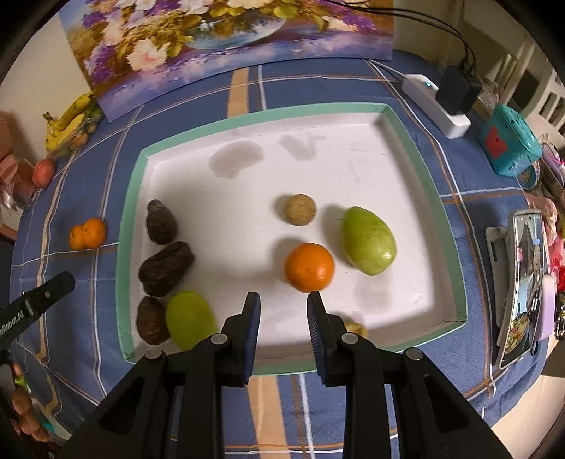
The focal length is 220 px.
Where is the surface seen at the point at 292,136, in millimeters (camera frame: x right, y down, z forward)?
(11, -113, 211)

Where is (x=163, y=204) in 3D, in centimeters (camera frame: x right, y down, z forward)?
(-11.5, -3.6, 18.6)

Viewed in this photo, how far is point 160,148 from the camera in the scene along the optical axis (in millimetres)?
206

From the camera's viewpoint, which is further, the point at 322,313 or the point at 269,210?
the point at 269,210

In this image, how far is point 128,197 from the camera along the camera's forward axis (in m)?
0.183

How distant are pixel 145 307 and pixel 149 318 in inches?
0.47

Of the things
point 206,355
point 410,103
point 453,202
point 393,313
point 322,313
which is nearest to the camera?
point 206,355

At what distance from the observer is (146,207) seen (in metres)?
0.205

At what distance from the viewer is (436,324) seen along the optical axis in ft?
0.464

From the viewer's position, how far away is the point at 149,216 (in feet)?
0.552

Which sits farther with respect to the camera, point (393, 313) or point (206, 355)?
point (393, 313)

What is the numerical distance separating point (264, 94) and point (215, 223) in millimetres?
185

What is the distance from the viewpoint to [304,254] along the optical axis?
144mm

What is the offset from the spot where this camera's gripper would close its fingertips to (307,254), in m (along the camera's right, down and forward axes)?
(0.016, -0.029, 0.014)

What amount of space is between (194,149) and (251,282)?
0.165 meters

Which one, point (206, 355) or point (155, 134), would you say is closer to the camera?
point (206, 355)

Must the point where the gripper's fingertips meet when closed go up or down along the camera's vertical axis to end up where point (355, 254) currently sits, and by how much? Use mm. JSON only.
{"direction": "up", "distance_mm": 28}

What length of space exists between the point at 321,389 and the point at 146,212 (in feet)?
0.792

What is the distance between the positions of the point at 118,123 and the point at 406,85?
1.688ft

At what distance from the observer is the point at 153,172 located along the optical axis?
0.719 feet

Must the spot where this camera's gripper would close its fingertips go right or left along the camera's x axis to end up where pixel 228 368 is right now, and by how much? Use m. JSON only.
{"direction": "left", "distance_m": 0.020}

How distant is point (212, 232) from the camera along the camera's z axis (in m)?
0.188

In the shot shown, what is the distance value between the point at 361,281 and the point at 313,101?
0.710 ft

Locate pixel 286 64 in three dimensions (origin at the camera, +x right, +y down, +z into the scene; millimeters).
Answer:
(9, -294, 269)

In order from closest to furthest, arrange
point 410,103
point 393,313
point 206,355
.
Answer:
point 206,355
point 393,313
point 410,103

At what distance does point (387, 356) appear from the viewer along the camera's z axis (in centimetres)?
6.8

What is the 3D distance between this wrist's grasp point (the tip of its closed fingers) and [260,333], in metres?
0.049
